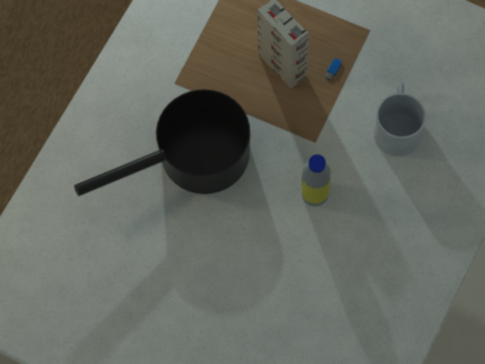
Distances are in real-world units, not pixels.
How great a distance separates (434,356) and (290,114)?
0.886m

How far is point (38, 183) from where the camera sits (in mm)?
2777

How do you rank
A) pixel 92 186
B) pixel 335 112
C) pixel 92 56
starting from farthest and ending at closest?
pixel 92 56
pixel 335 112
pixel 92 186

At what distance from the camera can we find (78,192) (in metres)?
2.639

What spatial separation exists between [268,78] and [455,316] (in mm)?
920

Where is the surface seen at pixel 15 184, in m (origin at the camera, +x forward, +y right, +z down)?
(3.351, -0.504, 0.006)

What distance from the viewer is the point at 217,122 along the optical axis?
2.811m

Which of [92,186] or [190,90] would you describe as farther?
[190,90]

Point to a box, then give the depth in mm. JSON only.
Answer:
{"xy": [283, 42], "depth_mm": 2702}

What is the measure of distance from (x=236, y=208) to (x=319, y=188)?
172 millimetres

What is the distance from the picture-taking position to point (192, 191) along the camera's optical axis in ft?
9.050

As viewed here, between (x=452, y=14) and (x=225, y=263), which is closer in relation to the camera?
(x=225, y=263)

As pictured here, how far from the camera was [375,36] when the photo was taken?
2876mm

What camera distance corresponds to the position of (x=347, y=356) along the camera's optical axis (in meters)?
2.645

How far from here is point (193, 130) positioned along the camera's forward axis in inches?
110.50

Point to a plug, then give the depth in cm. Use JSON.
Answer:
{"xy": [333, 68], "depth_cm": 284.2}

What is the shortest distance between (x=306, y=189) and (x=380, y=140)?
6.97 inches

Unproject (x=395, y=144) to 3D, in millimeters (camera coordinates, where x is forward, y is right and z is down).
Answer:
(2733, 278, -68)

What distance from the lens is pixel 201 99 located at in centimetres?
276.8
